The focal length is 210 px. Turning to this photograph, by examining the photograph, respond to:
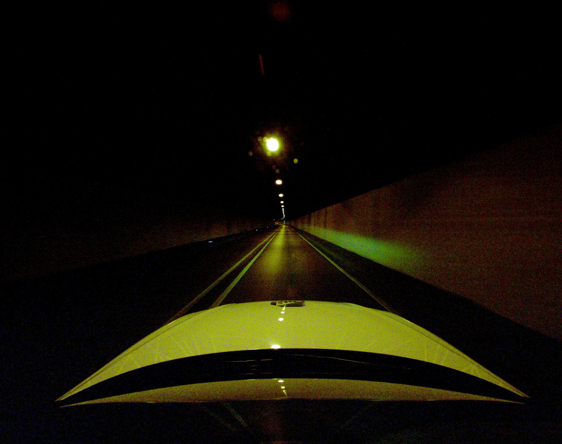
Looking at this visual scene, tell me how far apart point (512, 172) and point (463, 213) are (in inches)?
38.5

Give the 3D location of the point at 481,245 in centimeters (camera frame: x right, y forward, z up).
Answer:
(323, 346, -40)

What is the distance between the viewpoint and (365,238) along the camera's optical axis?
27.5 feet

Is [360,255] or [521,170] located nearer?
[521,170]

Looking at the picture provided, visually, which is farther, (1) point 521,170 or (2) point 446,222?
(2) point 446,222

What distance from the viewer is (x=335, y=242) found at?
44.6 ft

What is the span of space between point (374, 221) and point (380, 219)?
1.64 feet

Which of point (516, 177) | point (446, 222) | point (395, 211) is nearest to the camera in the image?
point (516, 177)

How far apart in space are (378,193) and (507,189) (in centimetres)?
429

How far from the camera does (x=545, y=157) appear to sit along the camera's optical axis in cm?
263

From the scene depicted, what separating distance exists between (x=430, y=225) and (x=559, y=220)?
219 cm

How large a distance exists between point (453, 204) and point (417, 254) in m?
1.55

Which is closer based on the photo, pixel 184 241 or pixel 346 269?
pixel 346 269

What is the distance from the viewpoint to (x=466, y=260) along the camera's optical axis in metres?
3.71

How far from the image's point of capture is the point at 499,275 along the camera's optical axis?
10.3ft

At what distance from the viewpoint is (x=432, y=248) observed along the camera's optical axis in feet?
15.1

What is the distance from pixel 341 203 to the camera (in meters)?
12.3

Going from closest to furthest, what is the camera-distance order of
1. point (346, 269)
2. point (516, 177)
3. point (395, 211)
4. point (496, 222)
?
1. point (516, 177)
2. point (496, 222)
3. point (395, 211)
4. point (346, 269)

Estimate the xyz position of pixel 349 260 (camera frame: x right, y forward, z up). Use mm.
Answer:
(2428, 7939, -1478)

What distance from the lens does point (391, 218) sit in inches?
253

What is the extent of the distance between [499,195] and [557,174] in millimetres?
697

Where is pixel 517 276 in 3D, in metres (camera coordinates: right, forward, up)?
(3.21, 2.90, -0.75)

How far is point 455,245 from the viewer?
3.97m
